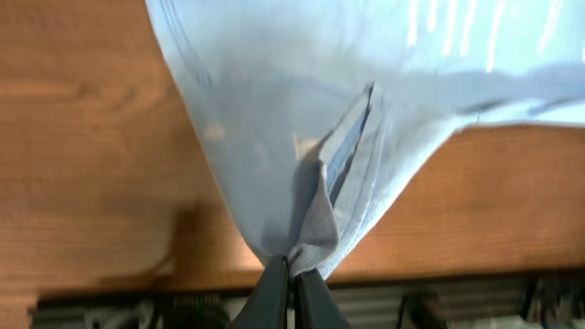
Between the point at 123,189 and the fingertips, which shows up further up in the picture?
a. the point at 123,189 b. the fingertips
a
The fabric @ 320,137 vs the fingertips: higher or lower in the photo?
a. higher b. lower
a
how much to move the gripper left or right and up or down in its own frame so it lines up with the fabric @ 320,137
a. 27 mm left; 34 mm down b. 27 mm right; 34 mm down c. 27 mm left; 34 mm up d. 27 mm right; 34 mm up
b
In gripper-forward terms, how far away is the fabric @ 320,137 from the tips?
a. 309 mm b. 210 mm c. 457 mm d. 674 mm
b
